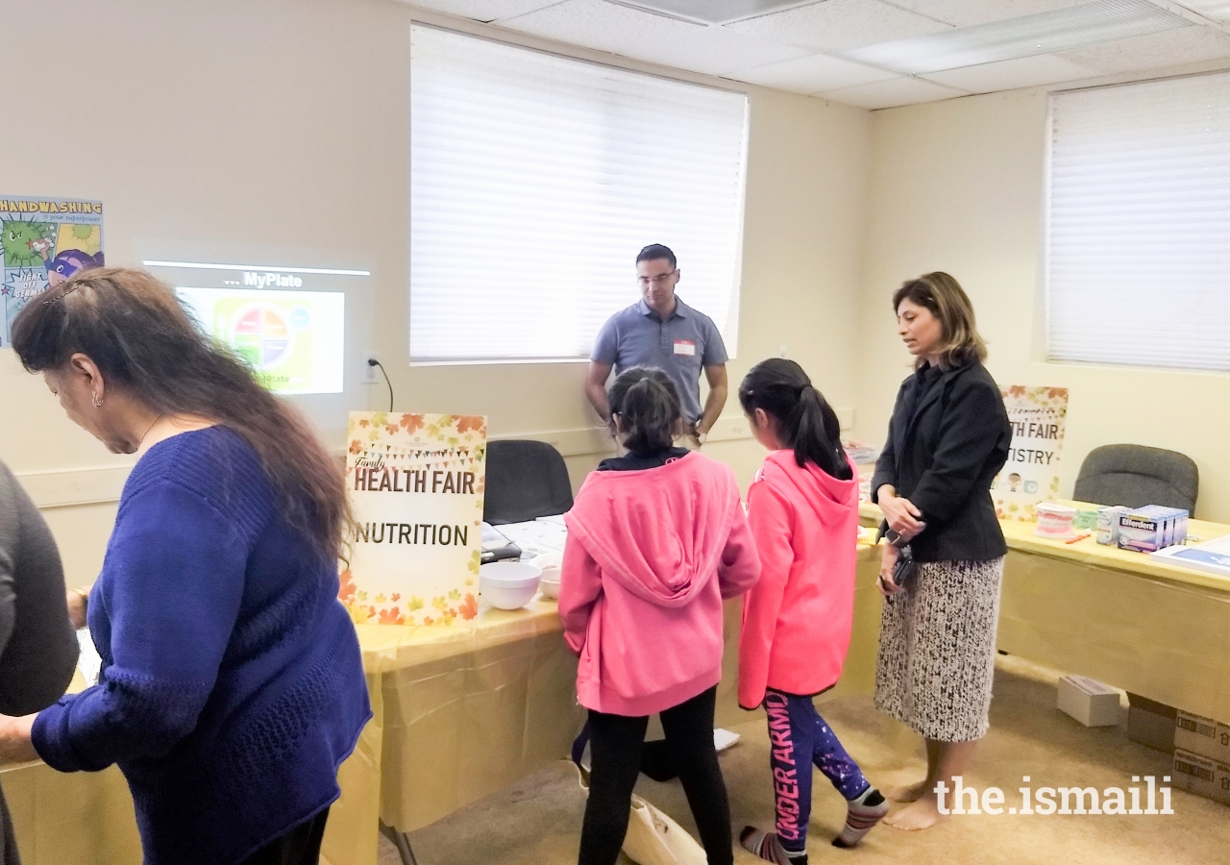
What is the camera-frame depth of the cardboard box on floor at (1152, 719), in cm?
300.6
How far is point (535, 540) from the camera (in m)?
2.49
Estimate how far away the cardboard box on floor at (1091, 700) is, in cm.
317.0
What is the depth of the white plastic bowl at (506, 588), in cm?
193.9
